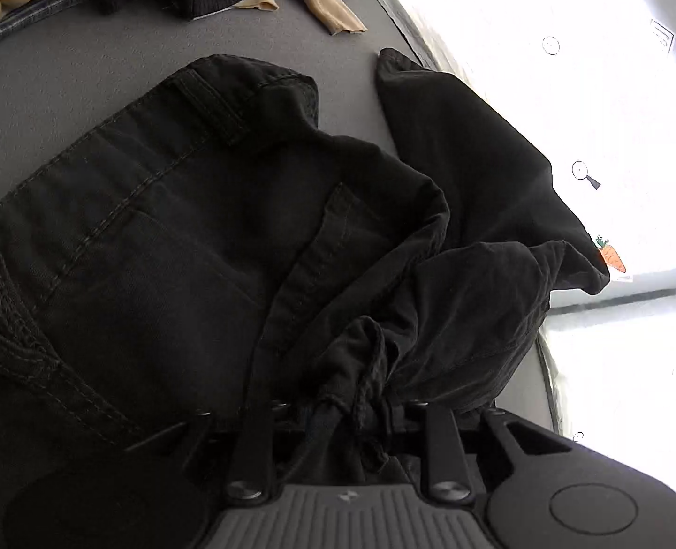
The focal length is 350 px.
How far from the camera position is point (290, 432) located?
0.310 feet

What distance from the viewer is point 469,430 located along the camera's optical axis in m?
0.09

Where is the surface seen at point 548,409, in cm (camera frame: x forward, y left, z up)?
(59.3, -42.9, -26.6)

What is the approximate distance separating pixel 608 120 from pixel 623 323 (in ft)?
1.07

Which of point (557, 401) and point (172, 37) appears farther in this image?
point (557, 401)

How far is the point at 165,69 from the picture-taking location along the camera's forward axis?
6.09 inches

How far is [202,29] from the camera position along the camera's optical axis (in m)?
0.18

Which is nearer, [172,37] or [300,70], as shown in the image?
[172,37]

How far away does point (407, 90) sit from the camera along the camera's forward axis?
0.986 ft

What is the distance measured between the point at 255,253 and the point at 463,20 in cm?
50.4

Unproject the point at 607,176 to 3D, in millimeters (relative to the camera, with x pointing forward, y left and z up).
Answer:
(386, -383, 151)

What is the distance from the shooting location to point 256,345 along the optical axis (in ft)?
0.51

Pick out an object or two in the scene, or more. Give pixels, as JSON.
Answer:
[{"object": "grey table", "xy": [65, 73]}]

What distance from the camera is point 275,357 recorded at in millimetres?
155

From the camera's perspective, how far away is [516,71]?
0.41m

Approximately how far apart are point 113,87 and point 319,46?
0.639 ft

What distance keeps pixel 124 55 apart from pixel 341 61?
8.00 inches

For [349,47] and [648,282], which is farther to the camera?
[648,282]
